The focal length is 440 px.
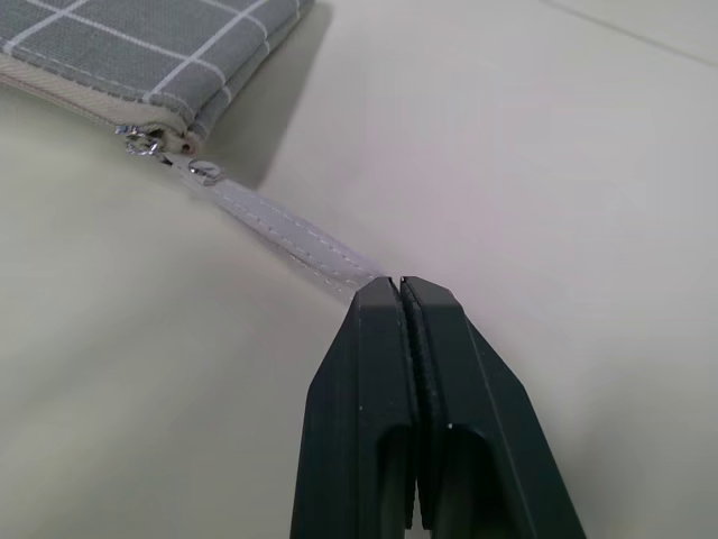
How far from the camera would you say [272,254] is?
0.11 meters

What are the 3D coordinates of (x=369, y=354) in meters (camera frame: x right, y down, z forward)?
(0.002, 0.013, 0.066)

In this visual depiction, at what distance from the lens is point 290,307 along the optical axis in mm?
109

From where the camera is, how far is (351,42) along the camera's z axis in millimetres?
177

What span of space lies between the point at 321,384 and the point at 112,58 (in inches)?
4.27

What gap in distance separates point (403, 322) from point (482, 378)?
0.054ft

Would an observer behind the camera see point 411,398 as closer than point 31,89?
Yes

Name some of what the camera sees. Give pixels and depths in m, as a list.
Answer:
- pull strap (294, 239): 0.112 m

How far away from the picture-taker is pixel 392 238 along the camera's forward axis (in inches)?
4.58

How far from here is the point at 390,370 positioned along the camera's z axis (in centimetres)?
6.4

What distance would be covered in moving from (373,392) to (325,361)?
0.038 ft

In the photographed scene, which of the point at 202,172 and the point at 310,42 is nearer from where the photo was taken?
the point at 202,172

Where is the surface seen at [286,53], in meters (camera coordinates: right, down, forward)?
(-0.025, -0.081, 0.166)

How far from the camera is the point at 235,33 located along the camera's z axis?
144 mm

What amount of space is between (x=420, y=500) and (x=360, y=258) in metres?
0.06

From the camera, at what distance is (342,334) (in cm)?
7.4

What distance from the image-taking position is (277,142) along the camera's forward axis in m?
0.14
